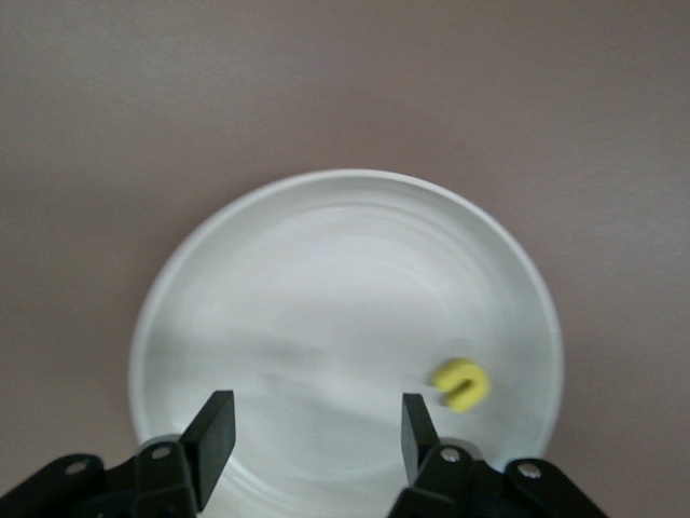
What's the range from the camera to the beige plate at (215, 281) in inches?
7.7 inches

Range to the surface at (160, 178) in inches?
7.8 inches

Please report the distance between the lens and the surface at (632, 486). (Unit: inches)
9.4 inches

What is the Euclidean distance between the surface at (632, 486) and the surface at (195, 446) in inches?
9.9 inches

If you measured from the camera, would the surface at (222, 410) or the surface at (214, 174) be closer?
the surface at (222, 410)

what depth is the surface at (70, 204) at
(Unit: inches)
7.8 inches

